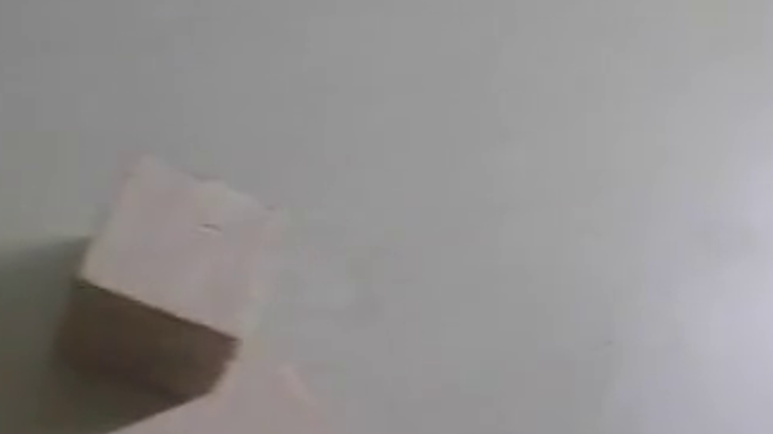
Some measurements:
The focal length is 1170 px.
If the gripper fingers can only open to 10cm, is the grained cube seen at (168, 296) too wide to fit between them? -> no
right or left: to end up in the horizontal centre of the frame, which way does the grained cube seen at (168, 296) move? -> right
